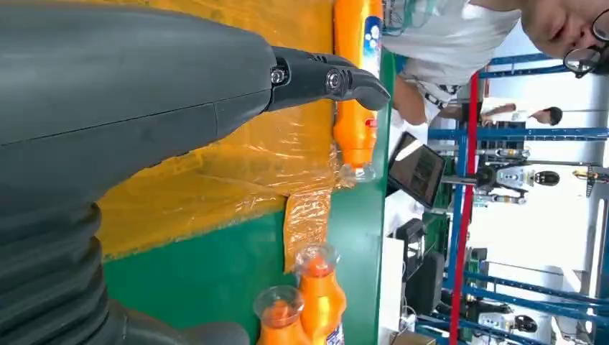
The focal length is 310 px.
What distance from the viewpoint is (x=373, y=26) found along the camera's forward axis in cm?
46.8

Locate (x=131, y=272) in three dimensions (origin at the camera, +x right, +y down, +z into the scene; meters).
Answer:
(-0.145, 0.080, 0.249)

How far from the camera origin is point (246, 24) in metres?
0.34

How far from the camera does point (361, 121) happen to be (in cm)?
48.9

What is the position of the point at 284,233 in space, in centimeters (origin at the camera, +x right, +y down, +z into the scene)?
(-3.6, 8.3, 43.2)

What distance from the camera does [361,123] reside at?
49.0cm

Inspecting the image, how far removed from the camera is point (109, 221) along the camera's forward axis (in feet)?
0.76

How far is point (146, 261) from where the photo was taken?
26.0 cm

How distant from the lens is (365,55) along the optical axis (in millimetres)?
472

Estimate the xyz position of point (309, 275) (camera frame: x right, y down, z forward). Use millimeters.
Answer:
(-1, 136, 414)

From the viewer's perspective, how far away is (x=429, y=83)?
2.786 ft

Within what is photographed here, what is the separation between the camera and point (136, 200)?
0.25 m
